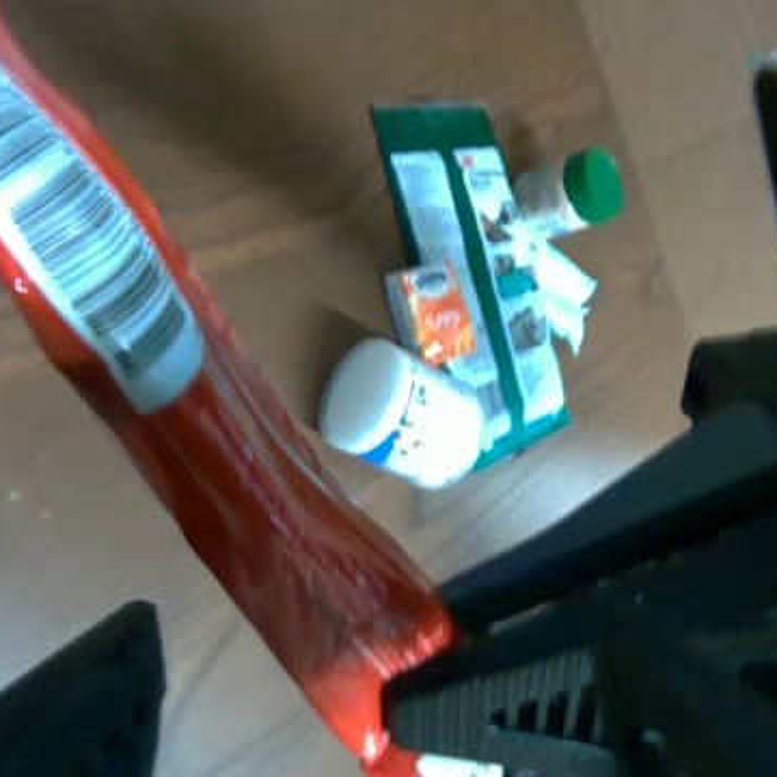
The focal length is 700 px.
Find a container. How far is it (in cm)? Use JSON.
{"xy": [400, 413], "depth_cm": 42.7}
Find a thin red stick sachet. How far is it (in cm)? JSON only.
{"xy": [318, 575], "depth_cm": 9.9}
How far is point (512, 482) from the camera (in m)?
0.614
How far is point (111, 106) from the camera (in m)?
0.398
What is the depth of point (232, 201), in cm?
44.8
